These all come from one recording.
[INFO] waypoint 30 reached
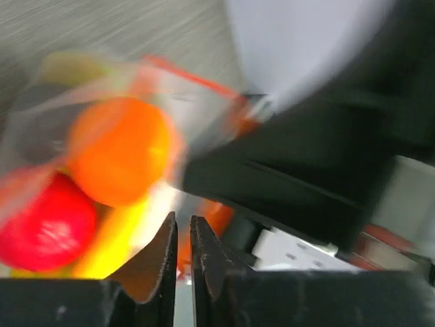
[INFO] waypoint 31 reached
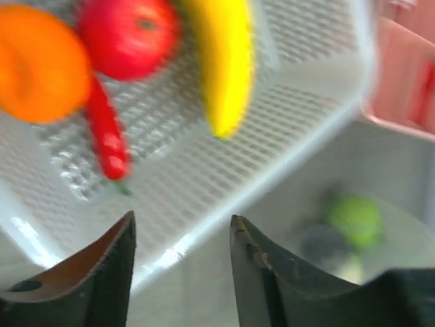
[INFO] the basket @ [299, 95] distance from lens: 40.4 cm.
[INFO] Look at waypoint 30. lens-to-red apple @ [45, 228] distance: 24.4 cm.
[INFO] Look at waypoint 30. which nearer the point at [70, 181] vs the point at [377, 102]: The point at [377, 102].
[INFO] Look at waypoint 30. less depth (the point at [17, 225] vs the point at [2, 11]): The point at [17, 225].
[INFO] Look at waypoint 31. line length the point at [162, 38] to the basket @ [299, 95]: 19.5 cm.
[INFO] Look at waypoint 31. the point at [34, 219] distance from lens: 21.1 cm.
